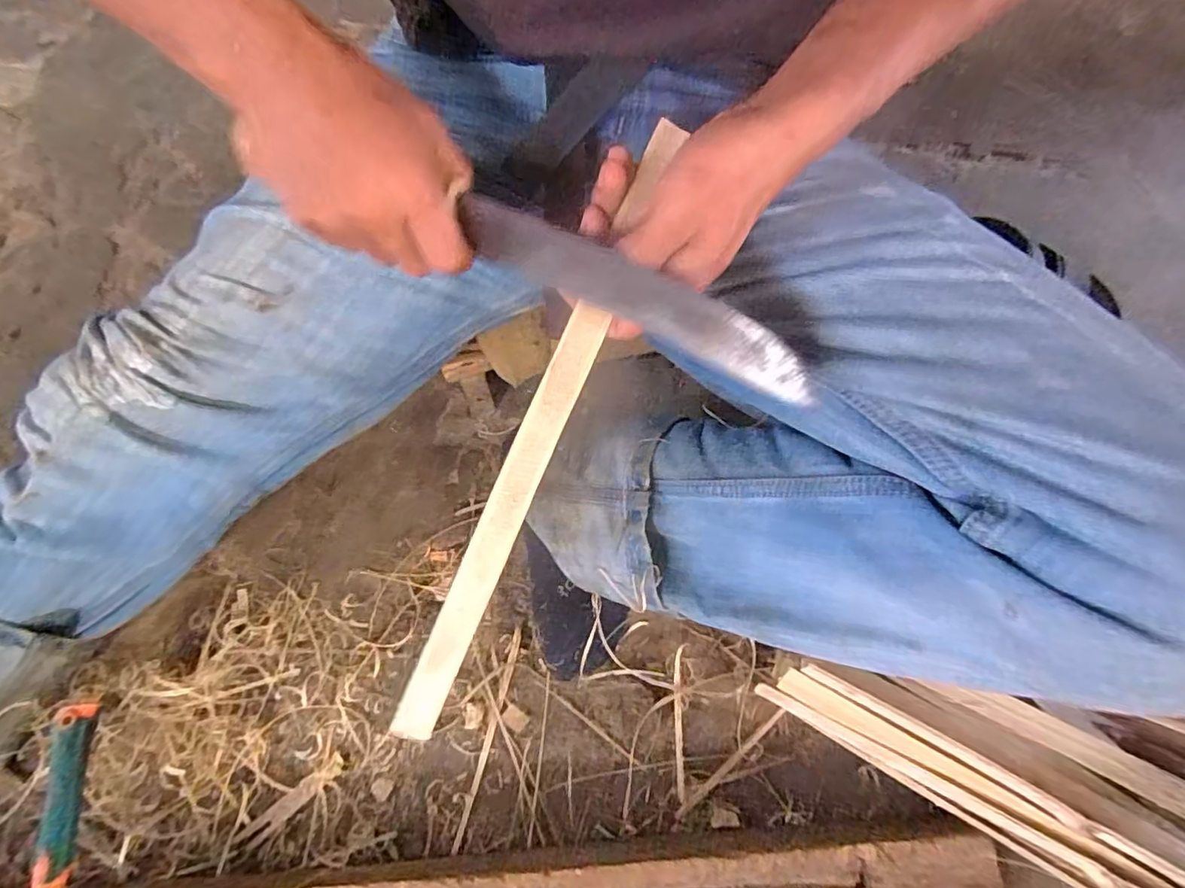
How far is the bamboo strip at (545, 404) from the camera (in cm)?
30.3
